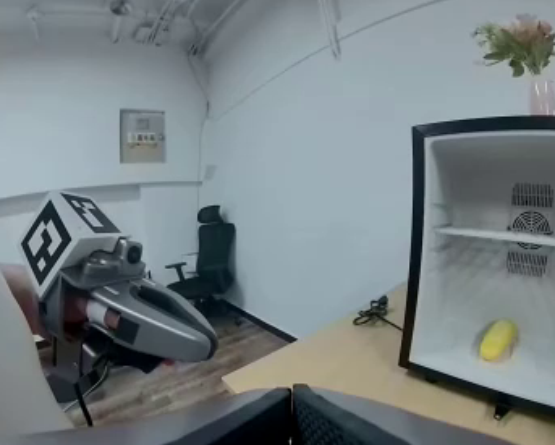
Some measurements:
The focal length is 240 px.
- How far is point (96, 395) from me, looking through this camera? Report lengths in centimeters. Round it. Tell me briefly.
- Point (96, 395) sits 115 cm from the camera.
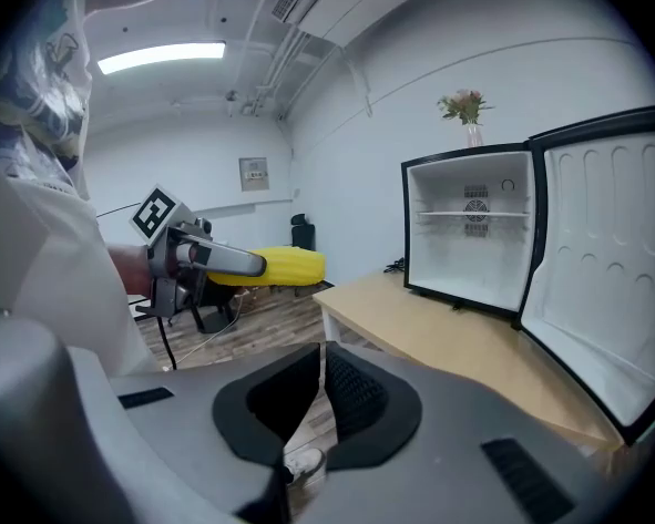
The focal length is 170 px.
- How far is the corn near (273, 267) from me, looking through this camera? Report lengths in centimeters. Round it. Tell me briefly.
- The corn near (273, 267) sits 19 cm from the camera.
